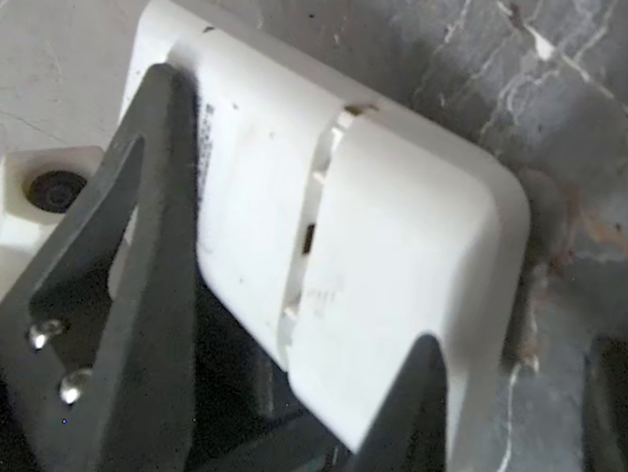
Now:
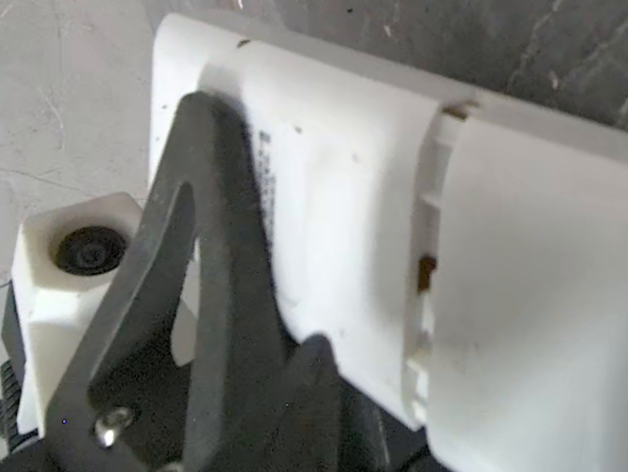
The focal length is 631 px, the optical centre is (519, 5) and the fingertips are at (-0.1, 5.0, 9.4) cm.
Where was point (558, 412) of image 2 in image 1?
[393, 367]
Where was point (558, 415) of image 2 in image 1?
[392, 369]
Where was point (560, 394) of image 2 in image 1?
[394, 353]
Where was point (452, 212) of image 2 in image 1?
[332, 189]
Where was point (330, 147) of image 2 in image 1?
[255, 124]
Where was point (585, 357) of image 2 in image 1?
[412, 325]
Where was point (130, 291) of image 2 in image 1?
[79, 223]
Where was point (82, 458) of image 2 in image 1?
[15, 356]
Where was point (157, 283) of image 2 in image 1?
[103, 219]
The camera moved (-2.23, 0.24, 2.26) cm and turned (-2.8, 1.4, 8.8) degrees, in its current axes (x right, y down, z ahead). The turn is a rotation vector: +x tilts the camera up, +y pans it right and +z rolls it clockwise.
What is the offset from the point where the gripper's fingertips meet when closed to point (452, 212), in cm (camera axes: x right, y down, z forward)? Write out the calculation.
Match in image 1: (332, 189)
Lens distortion: small
Corrected for the turn = (332, 189) rotated by (2.8, -1.4, -8.8) degrees = (346, 185)
Disparity in x = 346 - 452 = -106 px
Pixels from centre = 346 - 519 = -173 px
Depth = (focal length × move right - pixels from centre × move ahead) / disparity = (631 × (-2.23) - (-173) × 2.26) / (-106) = (-1407.13 - (-390.98)) / (-106) = -1016.15 / (-106) = 9.6 cm
Right of the camera ≈ -1.0 cm
Down from the camera ≈ 3.0 cm
From the fingertips = (right, down, depth) - fingertips = (-1.0, 3.0, 9.6) - (-0.1, 5.0, 9.4) = (-0.9, -2.0, 0.2) cm
Between the fingers? maybe
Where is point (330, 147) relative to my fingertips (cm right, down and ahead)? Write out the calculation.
Match in image 1: (255, 124)
Lens distortion: small
Corrected for the turn = (255, 124) rotated by (2.8, -1.4, -8.8) degrees = (258, 134)
Disparity in x = 258 - 330 = -72 px
Pixels from centre = 258 - 519 = -261 px
Depth = (focal length × move right - pixels from centre × move ahead) / disparity = (631 × (-2.23) - (-261) × 2.26) / (-72) = (-1407.13 - (-589.86)) / (-72) = -817.27 / (-72) = 11.4 cm
Right of the camera ≈ -3.4 cm
Down from the camera ≈ 2.4 cm
From the fingertips = (right, down, depth) - fingertips = (-3.4, 2.4, 11.4) - (-0.1, 5.0, 9.4) = (-3.3, -2.6, 2.0) cm
Between the fingers? no
